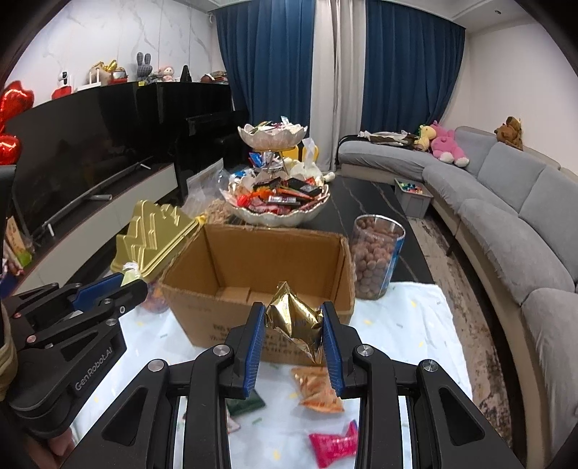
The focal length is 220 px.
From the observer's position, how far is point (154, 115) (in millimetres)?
1295

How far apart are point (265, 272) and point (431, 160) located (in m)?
1.953

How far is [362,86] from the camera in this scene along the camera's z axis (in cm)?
192.0

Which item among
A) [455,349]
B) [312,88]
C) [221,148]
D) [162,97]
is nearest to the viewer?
[455,349]

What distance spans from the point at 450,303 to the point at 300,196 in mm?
923

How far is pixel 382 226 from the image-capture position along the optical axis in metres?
0.420

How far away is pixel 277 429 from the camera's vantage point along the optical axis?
22.4 centimetres

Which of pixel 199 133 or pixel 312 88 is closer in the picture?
pixel 199 133

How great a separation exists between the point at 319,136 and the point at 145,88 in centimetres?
184.4

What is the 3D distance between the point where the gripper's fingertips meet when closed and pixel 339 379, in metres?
0.066

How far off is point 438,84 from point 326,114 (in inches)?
57.03

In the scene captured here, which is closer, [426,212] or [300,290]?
[300,290]

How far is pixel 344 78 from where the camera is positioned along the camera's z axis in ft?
6.192

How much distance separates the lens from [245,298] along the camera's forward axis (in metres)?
0.401

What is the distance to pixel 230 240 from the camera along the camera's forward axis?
35.7 cm

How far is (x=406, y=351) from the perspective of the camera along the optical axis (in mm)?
315

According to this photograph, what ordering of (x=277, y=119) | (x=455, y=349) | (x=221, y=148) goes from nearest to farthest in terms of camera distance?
(x=455, y=349)
(x=221, y=148)
(x=277, y=119)

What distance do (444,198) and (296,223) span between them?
1204mm

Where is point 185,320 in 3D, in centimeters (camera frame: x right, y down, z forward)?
(-14.6, 9.8, 26.9)

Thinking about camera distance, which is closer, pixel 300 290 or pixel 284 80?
pixel 300 290

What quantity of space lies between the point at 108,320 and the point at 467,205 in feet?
4.447

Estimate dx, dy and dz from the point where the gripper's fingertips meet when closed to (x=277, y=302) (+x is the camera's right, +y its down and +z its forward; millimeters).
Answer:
(-9, -8, -16)

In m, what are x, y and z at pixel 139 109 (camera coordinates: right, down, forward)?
(-1.240, -1.130, 1.231)

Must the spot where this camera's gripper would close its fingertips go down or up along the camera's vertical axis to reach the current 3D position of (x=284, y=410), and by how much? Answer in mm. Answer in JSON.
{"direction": "down", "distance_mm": 187}

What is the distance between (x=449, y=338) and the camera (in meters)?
0.318

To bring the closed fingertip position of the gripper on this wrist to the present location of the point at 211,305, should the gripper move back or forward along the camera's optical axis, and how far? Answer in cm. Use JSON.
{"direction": "forward", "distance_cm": 10.5}

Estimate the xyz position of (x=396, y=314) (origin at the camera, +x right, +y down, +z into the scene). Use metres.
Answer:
(0.200, 0.126, 0.381)
